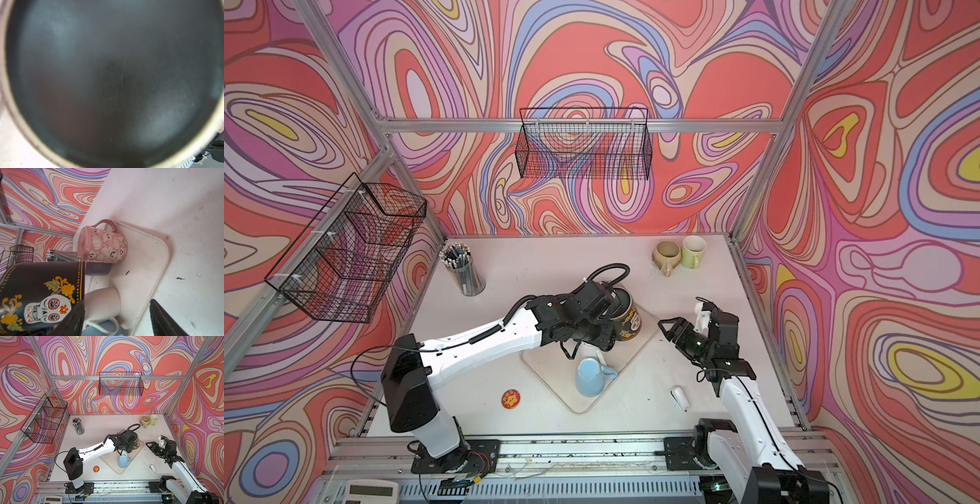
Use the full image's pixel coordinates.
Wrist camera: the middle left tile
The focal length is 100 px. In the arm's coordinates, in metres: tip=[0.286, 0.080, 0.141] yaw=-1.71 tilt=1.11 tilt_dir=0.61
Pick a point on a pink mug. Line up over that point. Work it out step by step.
Pink mug: at (104, 246)
Spot straight below the gripper: (173, 291)
Offset right in the image ≈ -0.108 m
Offset up in the image ≈ 0.090 m
Image right, in the arm's axes = (cos(yaw), sin(yaw)) = (cos(-1.71), sin(-1.71)) = (-0.139, -0.990)
Image up, in the arm's axes = (-sin(yaw), cos(yaw)) = (0.990, -0.139)
Move = offset right × image right + offset up × image up = -0.108 × (-0.139, -0.990) + 0.090 × (0.990, -0.139) = (0.104, 0.094) m
Goal = tip + move = (0.286, 0.080) + (0.104, 0.094) = (0.390, 0.174) m
Length of the move = √(0.104² + 0.094²) = 0.140 m
Lined up to begin with (within 0.02 m)? 0.140 ≥ 0.02, so no
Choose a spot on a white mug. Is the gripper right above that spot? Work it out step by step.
White mug: at (102, 302)
Spot straight below the gripper: (173, 291)
Offset right in the image ≈ -0.155 m
Offset up in the image ≈ -0.037 m
Image right, in the arm's axes = (cos(yaw), sin(yaw)) = (cos(-1.71), sin(-1.71)) = (-0.139, -0.990)
Image up, in the arm's axes = (-sin(yaw), cos(yaw)) = (0.990, -0.139)
Move = offset right × image right + offset up × image up = -0.155 × (-0.139, -0.990) + (-0.037) × (0.990, -0.139) = (-0.015, 0.159) m
Goal = tip + move = (0.286, 0.080) + (-0.015, 0.159) = (0.271, 0.239) m
Length of the move = √((-0.015)² + 0.159²) = 0.160 m
Lined up (within 0.02 m)? 0.160 ≥ 0.02, so no
